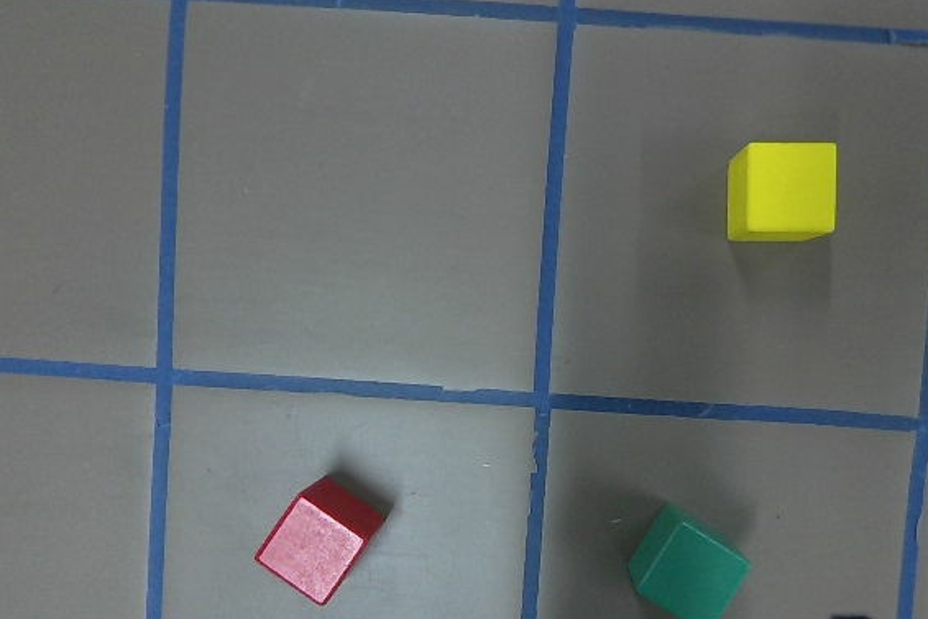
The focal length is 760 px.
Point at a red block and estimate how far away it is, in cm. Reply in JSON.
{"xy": [322, 532], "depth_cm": 43.3}
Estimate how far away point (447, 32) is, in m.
0.467
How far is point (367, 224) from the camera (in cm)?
47.4
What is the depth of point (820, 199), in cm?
42.4
